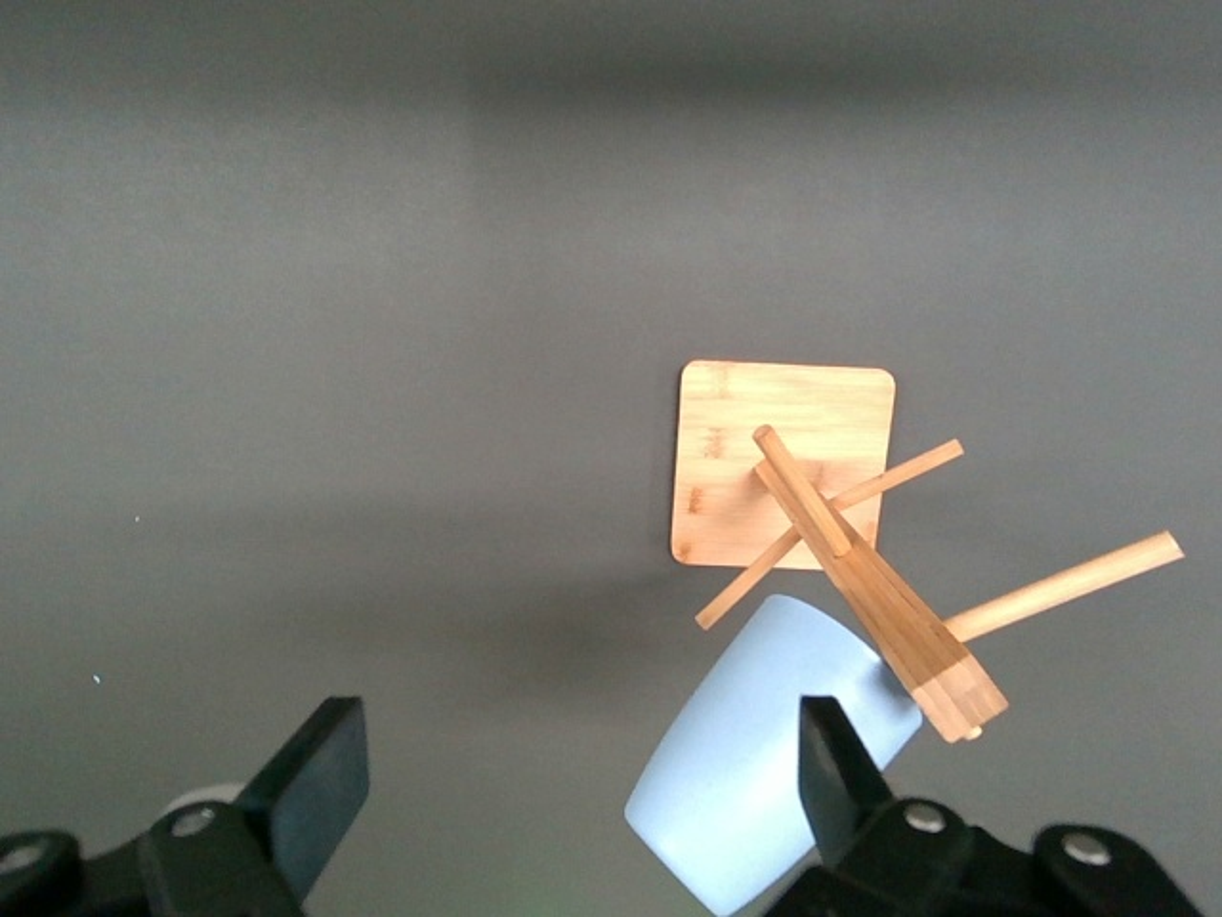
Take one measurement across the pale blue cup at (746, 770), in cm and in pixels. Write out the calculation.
Actual span ~ 10.7 cm
Edges: (663, 863), (863, 642)
Span in the image = sqrt((863 - 663)**2 + (863 - 642)**2) = 298 px
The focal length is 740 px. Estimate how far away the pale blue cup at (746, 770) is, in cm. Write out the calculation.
Depth = focal length * actual span / span in the image = 740 * 10.7 / 298 = 26.6 cm
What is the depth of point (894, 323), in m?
0.559
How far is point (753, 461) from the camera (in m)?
0.570
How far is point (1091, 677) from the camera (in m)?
0.620
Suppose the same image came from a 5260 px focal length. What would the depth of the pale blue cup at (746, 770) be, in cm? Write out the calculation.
Depth = focal length * actual span / span in the image = 5260 * 10.7 / 298 = 188.9 cm
